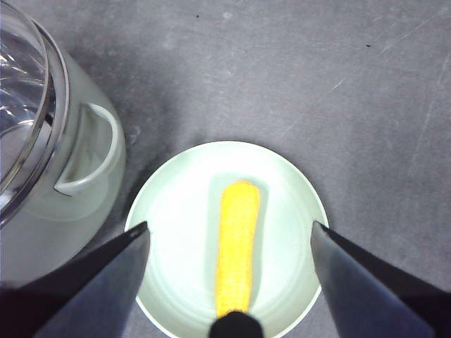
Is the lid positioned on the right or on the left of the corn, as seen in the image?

left

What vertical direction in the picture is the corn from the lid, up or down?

down

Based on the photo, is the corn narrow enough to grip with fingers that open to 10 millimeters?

no

